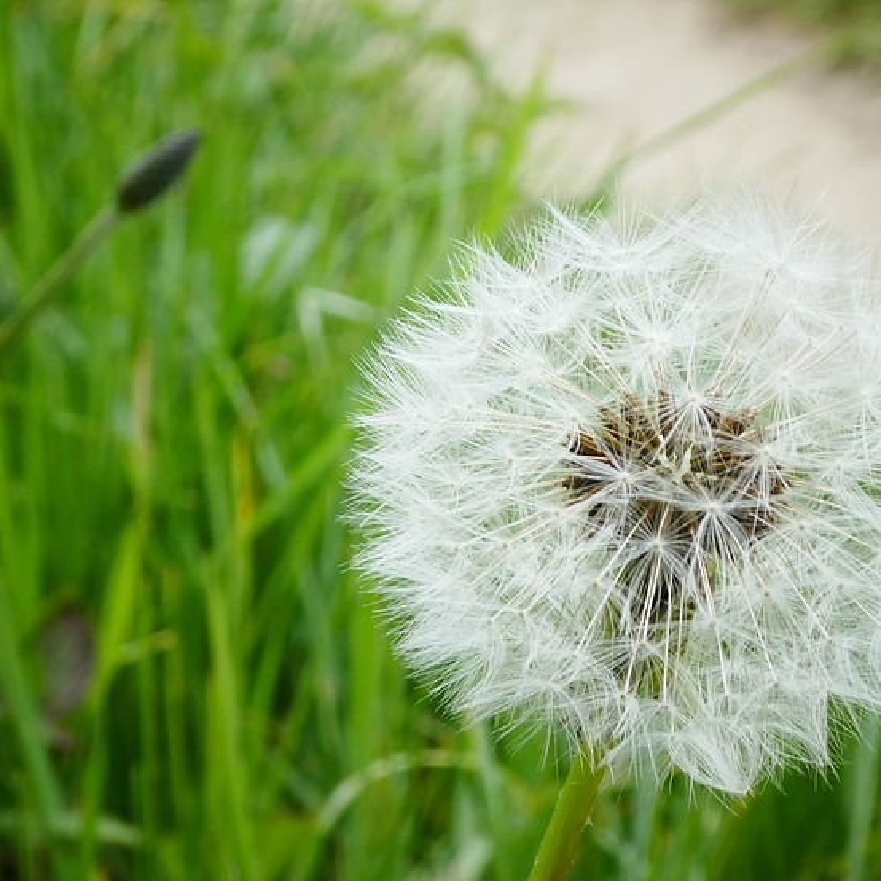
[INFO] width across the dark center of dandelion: 1.6 cm.
